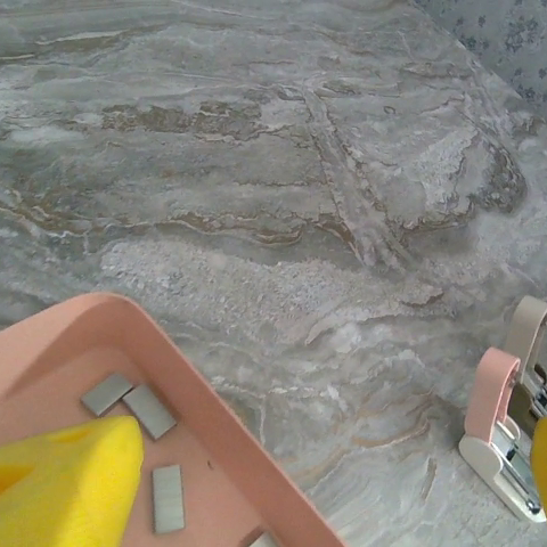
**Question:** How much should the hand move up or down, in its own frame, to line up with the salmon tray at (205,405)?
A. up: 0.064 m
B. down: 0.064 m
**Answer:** B.

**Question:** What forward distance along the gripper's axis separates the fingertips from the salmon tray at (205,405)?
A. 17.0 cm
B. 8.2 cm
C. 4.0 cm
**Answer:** B.

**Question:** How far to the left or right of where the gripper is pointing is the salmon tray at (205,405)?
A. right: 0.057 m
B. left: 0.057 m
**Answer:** B.

